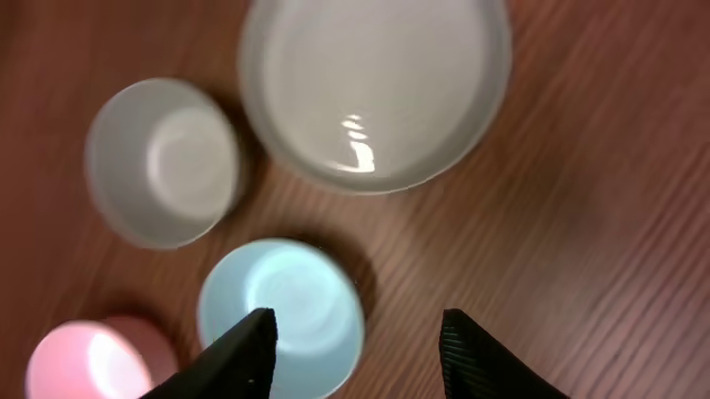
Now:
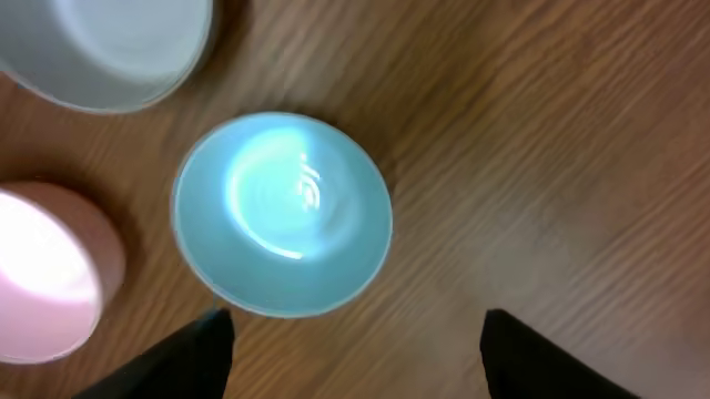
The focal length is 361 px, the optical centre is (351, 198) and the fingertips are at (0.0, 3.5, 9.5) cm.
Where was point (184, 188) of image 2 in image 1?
[209, 296]
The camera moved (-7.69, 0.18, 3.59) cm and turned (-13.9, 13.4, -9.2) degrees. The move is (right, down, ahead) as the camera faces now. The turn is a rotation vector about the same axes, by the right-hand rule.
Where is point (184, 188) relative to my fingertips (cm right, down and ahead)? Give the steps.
Same point in image 1: (209, 296)
Lens distortion: small
With the camera's turn undone = (209, 296) rotated by (13.9, -13.4, 9.2) degrees = (97, 180)
Shift in x = 97 - 184 = -87 px
Pixels from centre = 97 - 351 = -254 px
Depth = (focal length · move right - pixels from centre · move ahead) / shift = (361 · (-7.69) - (-254) · 3.59) / (-87) = (-2776.09 - (-911.86)) / (-87) = -1864.23 / (-87) = 21.4 cm
Right of the camera = (x - centre x) · depth / focal length = (184 - 351) · 21.4 / 361 = -9.9 cm
Down from the camera = (y - centre y) · depth / focal length = (188 - 198) · 21.4 / 361 = -0.6 cm
Offset = (right, down, depth) - fingertips = (-9.9, -0.6, 21.4) - (0.0, 3.5, 9.5) = (-9.9, -4.1, 11.9) cm
If I closed now, would that point be between the fingertips? no
